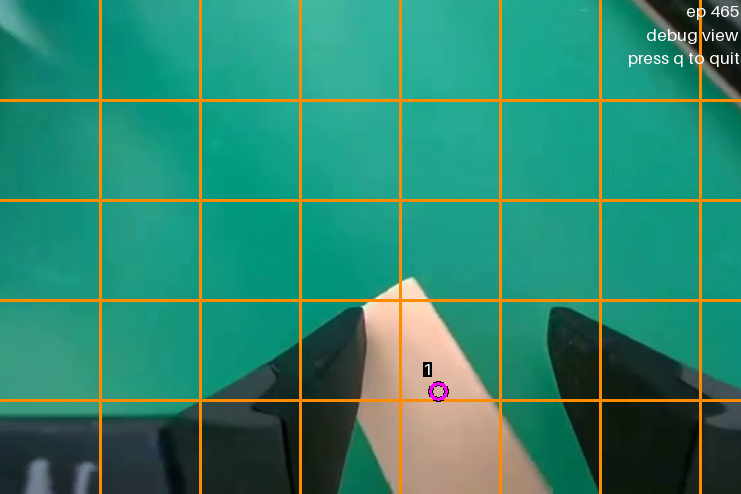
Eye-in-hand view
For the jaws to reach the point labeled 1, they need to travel 0.3 centimetres left, 2.4 centimetres down and 0.5 centimetres forward.
